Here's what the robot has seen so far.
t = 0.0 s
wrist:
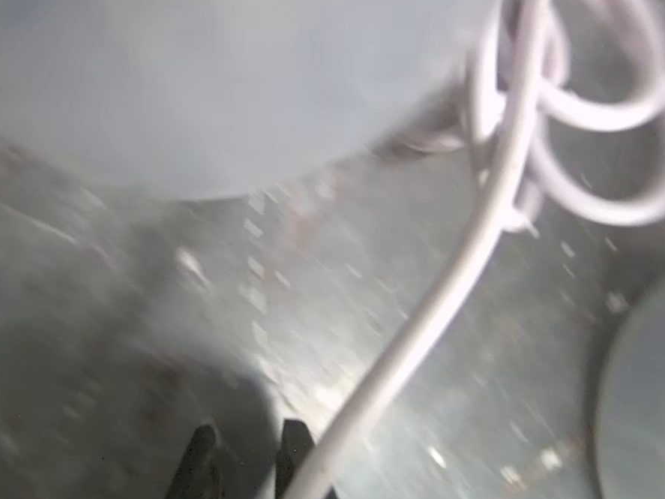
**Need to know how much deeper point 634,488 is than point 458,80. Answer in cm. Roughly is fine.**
3cm

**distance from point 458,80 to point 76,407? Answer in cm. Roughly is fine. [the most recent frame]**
10cm

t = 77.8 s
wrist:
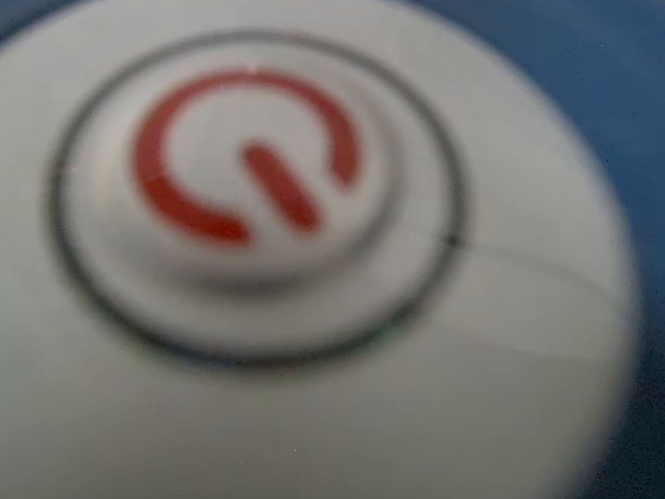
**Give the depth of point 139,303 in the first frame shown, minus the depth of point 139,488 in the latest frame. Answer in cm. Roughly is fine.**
2cm

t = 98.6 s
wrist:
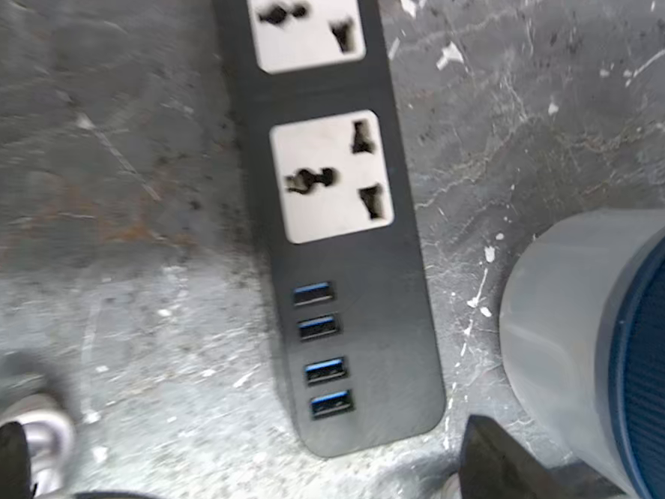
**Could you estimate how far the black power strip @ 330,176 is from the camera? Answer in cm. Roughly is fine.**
16cm

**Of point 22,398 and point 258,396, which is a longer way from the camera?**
point 258,396

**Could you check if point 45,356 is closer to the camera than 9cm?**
no

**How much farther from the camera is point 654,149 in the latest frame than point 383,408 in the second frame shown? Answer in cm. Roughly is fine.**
14cm

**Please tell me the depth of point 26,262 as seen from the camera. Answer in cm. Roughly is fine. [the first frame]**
8cm

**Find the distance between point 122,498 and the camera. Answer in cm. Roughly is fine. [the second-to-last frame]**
8cm

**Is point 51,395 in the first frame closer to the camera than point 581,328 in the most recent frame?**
yes

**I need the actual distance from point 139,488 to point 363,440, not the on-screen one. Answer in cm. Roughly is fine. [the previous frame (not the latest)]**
3cm

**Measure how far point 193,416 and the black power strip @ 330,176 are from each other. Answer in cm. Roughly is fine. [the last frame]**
9cm

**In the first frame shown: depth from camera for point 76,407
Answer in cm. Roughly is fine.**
9cm

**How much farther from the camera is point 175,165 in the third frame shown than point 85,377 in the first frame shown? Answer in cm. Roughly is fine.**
8cm

